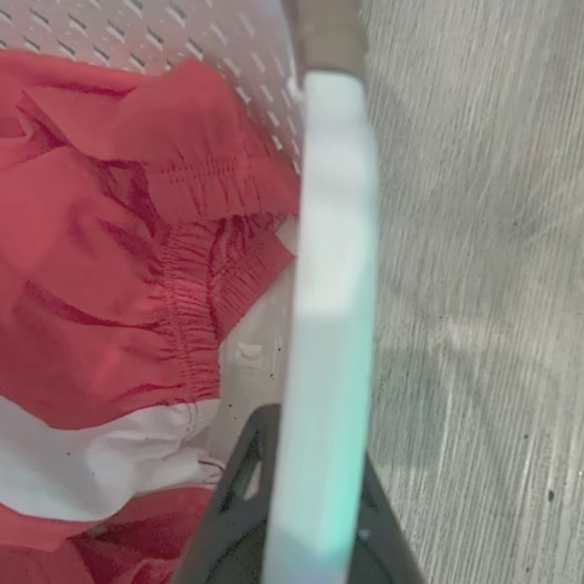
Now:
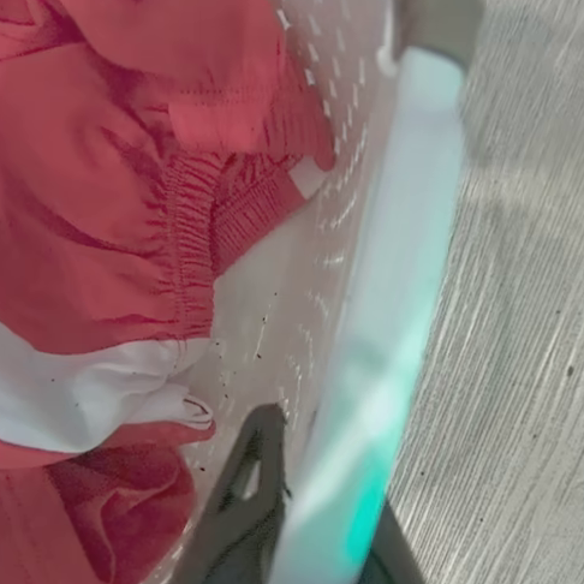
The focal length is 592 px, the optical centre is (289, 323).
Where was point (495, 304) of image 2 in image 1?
[463, 435]
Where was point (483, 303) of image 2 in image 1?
[451, 435]
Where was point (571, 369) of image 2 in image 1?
[551, 494]
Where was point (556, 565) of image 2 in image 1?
out of view
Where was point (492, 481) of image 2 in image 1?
out of view
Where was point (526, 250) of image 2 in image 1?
[484, 378]
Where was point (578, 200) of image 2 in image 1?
[525, 325]
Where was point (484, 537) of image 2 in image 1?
out of view
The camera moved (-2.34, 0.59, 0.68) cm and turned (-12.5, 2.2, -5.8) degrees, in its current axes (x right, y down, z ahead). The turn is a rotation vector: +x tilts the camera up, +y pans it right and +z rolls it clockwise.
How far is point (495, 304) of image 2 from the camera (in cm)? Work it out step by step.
Same point in image 1: (463, 435)
Lens distortion: small
With the camera's turn undone = (463, 435) rotated by (12.5, -2.2, 5.8) degrees = (430, 320)
Disparity in x = 430 - 495 = -65 px
Pixels from centre = 430 - 289 = 141 px
Depth = (focal length * move right - pixels from centre * move ahead) / disparity = (592 * (-2.34) - 141 * 0.68) / (-65) = (-1385.28 - 95.88) / (-65) = -1481.16 / (-65) = 22.8 cm
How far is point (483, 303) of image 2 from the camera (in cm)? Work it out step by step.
Same point in image 1: (451, 435)
Lens distortion: small
With the camera's turn undone = (451, 435) rotated by (12.5, -2.2, 5.8) degrees = (419, 318)
Disparity in x = 419 - 483 = -64 px
Pixels from centre = 419 - 289 = 130 px
Depth = (focal length * move right - pixels from centre * move ahead) / disparity = (592 * (-2.34) - 130 * 0.68) / (-64) = (-1385.28 - 88.4) / (-64) = -1473.68 / (-64) = 23.0 cm
